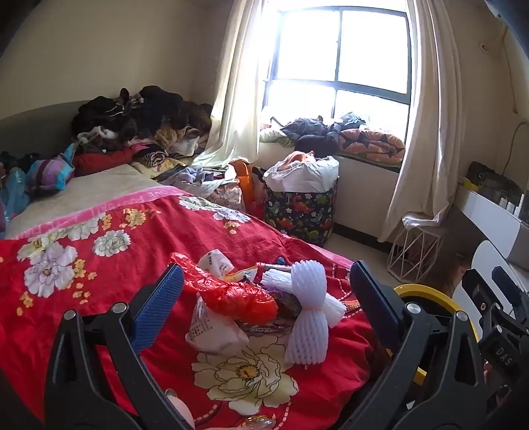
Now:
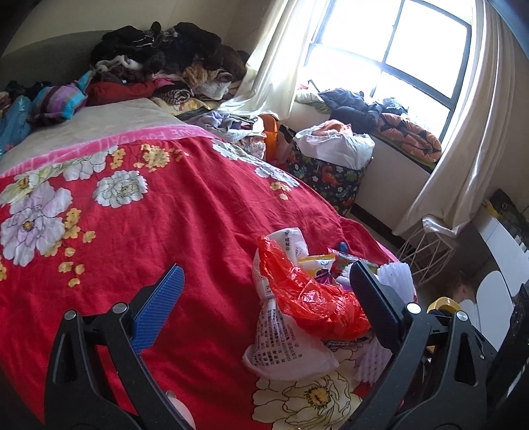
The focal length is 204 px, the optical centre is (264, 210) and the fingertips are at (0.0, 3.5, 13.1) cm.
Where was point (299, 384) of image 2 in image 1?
[231, 361]
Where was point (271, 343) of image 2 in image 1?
[195, 321]
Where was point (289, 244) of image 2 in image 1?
[212, 260]
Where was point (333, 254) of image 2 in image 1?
[257, 265]
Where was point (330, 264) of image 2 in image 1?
[253, 273]
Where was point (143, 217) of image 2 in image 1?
[128, 260]
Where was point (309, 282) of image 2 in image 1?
[208, 279]
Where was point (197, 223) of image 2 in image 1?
[164, 260]
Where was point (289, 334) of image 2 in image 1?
[205, 314]
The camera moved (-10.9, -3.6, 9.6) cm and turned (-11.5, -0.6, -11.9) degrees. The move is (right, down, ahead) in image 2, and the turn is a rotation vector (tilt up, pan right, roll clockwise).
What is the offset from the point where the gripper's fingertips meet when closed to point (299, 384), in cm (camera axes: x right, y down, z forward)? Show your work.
Match in image 1: (231, 361)
Lens distortion: too large to triangulate
Depth: about 14.3 cm
Right of the camera: about 3.5 cm
Down from the camera: about 17.0 cm
Offset = (right, down, depth) - fingertips = (3.5, 17.0, 14.3) - (0.0, 3.5, 13.1) = (3.5, 13.5, 1.2) cm
Between the fingers? no
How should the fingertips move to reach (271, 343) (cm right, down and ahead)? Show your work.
Match in image 1: (195, 321)
Lens distortion: noticeable, but triangulation still works here
Without the rotation = (195, 321) rotated by (11.5, 0.6, 11.9) degrees = (187, 258)
Shift in y = 258 - 343 = -85 px
Pixels from centre = 258 - 210 = 48 px
Depth = (focal length * move down - pixels from centre * move ahead) / shift = (204 * (-3.6) - 48 * 9.6) / (-85) = (-734.4 - 460.8) / (-85) = -1195.2 / (-85) = 14.1 cm
Right of the camera: about 0.6 cm
Down from the camera: about 10.8 cm
Offset = (right, down, depth) - fingertips = (0.6, 10.8, 14.1) - (0.0, 3.5, 13.1) = (0.6, 7.3, 1.0) cm
Between the fingers? no
